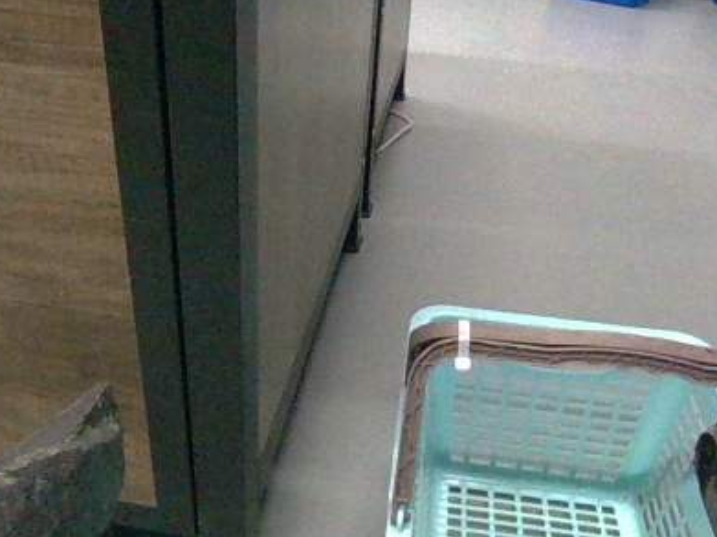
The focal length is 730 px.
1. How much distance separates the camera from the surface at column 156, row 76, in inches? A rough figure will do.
16
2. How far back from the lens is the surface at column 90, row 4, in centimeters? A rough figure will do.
38
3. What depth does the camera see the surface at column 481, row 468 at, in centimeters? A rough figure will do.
80
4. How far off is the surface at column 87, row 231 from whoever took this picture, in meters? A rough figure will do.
0.46
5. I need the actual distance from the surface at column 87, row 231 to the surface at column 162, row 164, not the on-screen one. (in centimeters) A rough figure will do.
8
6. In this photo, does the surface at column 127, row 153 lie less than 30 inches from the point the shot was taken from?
Yes
